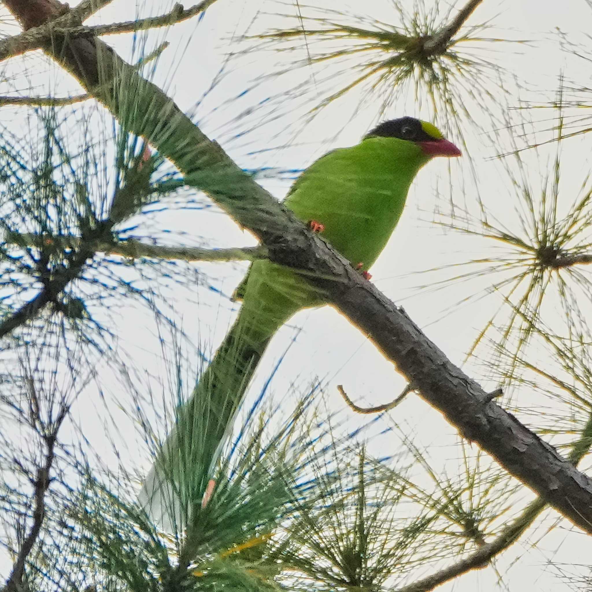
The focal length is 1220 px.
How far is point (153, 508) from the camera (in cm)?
54.3
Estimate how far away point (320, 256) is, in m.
0.668
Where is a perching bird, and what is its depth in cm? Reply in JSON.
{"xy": [280, 292], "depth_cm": 75.7}
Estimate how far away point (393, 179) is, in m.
0.875
